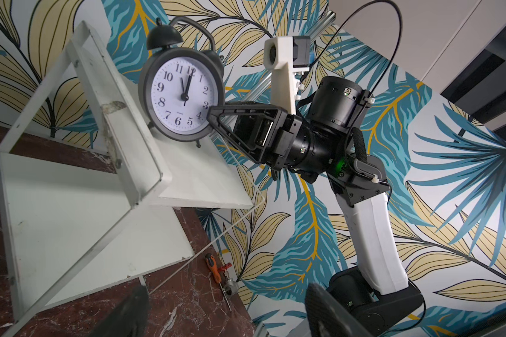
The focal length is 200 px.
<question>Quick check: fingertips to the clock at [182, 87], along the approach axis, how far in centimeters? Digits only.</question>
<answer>16.4</answer>
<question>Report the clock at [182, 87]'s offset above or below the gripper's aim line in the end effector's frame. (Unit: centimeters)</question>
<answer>7.3 up</answer>
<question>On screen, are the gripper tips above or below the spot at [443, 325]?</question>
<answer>above</answer>
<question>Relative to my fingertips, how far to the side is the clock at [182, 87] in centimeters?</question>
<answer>4.6 to the left</answer>
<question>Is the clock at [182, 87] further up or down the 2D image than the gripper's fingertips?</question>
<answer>up</answer>
